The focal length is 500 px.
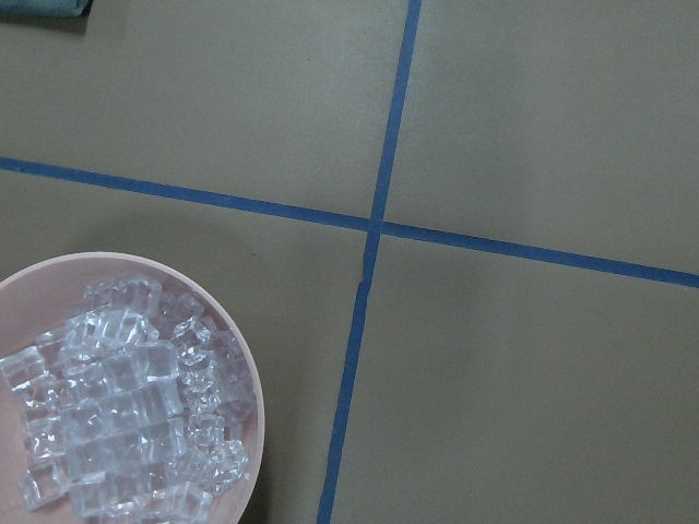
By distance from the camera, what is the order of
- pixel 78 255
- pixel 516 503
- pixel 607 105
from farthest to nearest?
pixel 607 105 > pixel 516 503 > pixel 78 255

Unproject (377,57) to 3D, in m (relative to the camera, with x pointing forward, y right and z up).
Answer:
(0.412, 0.022, 0.166)

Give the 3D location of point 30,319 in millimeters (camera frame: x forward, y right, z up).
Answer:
(336, -214, -39)

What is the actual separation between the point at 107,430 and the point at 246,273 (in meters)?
0.143

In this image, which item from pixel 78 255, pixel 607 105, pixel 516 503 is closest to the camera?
pixel 78 255

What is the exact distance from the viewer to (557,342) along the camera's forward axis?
15.20 inches

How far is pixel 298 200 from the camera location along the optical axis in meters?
0.401

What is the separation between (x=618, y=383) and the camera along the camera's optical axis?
382mm

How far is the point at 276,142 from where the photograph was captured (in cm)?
40.6

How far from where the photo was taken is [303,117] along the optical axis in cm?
40.8

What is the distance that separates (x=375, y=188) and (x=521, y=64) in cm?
15.7

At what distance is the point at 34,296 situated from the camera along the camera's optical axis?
321mm

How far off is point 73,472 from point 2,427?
61mm

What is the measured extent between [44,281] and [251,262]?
5.53 inches

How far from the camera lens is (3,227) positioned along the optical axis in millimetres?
402

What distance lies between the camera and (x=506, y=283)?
1.284 feet

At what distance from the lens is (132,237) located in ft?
1.312

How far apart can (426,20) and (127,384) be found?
358 millimetres

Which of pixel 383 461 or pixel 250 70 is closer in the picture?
pixel 383 461

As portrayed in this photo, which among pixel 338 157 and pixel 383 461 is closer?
pixel 383 461

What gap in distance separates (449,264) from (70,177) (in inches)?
12.23

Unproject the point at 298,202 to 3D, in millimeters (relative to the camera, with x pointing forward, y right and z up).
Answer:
(401, -41, 46)

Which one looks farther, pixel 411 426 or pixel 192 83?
pixel 192 83
